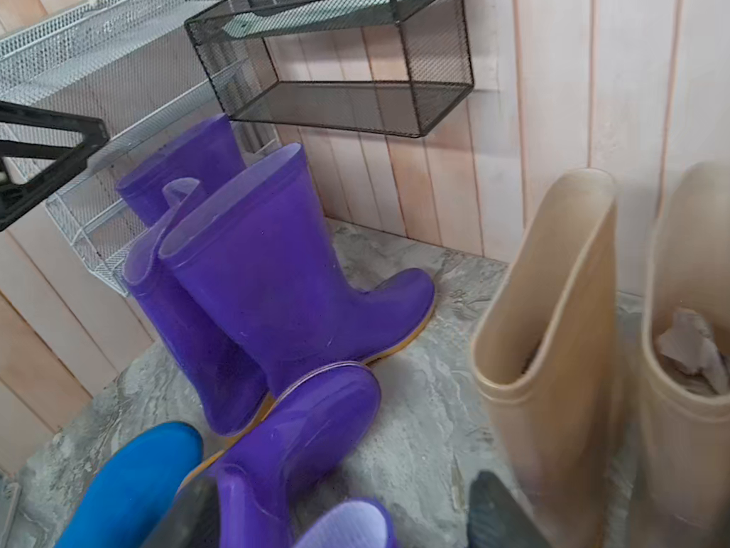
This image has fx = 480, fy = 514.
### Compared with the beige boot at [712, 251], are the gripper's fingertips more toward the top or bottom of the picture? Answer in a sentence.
The gripper's fingertips are closer to the bottom edge than the beige boot at [712, 251].

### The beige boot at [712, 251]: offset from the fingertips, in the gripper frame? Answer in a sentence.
The TCP reaches the beige boot at [712, 251] after a tool-frame translation of 218 mm right, 50 mm down and 189 mm forward.

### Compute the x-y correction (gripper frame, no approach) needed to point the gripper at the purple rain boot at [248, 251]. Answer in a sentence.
It's 97 mm left and 132 mm down in the gripper's frame.

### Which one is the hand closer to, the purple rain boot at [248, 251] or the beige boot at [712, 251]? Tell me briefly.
Looks like the beige boot.

